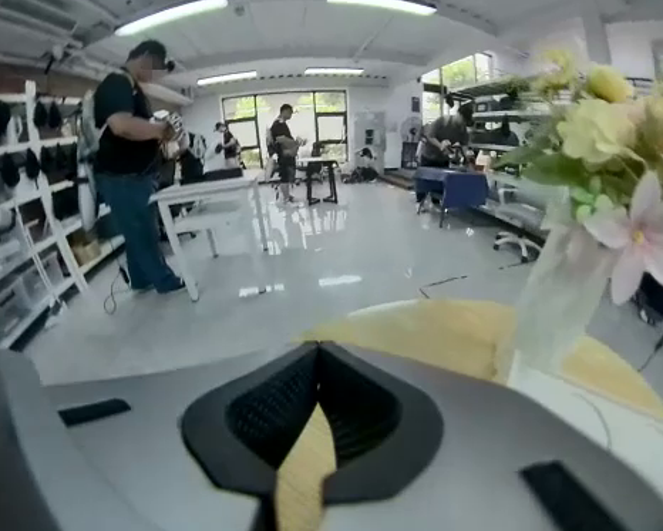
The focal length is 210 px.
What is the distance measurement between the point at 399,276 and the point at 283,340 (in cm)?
96.4

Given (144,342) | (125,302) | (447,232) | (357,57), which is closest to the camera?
(144,342)

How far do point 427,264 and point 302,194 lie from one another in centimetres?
292.6

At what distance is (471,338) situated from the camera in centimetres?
26.0

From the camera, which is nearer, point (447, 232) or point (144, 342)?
point (144, 342)

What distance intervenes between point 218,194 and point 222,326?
791 mm

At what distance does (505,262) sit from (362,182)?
3.810 meters

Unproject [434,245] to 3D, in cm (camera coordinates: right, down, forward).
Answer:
(102.3, -17.9, 202.1)

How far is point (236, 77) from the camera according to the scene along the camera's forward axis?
2890 millimetres

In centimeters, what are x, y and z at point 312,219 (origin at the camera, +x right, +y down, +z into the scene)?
(-24.7, -58.8, 272.0)

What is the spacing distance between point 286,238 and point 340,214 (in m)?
0.964

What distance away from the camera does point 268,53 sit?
2523 millimetres

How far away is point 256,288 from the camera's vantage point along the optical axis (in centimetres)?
153.0

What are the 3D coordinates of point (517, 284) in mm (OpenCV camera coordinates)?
(1468, 190, 1427)

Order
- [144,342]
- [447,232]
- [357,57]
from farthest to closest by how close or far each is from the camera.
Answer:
[357,57] > [447,232] > [144,342]

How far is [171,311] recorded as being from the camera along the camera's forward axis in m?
1.271

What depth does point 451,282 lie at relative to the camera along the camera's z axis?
1523mm

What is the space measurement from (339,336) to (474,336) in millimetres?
182

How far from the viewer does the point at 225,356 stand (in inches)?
40.38

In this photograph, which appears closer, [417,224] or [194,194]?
[194,194]

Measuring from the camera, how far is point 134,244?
1.103 metres

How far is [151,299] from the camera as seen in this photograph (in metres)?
1.346

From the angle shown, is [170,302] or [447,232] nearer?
[170,302]
